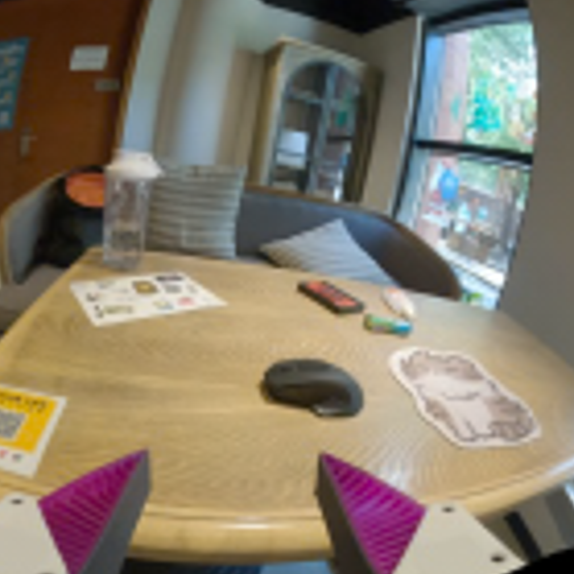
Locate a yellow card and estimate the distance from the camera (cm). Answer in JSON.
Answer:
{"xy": [6, 427], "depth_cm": 22.5}

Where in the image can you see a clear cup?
(130,204)

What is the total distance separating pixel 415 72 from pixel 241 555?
265.3 centimetres

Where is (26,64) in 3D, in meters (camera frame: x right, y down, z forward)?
(-2.012, -1.980, 1.934)

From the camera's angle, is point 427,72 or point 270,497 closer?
point 270,497

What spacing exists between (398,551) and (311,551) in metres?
0.188

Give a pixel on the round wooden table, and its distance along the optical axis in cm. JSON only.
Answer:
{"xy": [187, 398], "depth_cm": 34.3}

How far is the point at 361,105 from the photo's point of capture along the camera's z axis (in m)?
2.477

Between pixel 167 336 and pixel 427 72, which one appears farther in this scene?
pixel 427 72

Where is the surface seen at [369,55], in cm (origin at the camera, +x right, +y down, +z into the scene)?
(75.0, -192.7, 247.4)

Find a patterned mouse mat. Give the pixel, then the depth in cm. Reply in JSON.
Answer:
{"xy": [464, 390], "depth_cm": 48.7}

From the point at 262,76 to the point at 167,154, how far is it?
96.8 cm

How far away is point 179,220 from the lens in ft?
4.852

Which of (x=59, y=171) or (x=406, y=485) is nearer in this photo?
(x=406, y=485)

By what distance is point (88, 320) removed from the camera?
43.8 centimetres

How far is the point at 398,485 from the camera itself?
0.945ft

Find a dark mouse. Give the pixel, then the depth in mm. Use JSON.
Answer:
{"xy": [311, 386], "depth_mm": 366}

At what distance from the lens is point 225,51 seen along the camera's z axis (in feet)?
7.473

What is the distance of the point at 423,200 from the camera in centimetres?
230.1

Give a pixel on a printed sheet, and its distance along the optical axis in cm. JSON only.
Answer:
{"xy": [146, 295], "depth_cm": 55.4}

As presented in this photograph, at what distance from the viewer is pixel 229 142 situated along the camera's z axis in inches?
104.28

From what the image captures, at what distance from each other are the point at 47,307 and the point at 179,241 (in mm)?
1078

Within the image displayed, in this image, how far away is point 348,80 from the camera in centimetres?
237.1
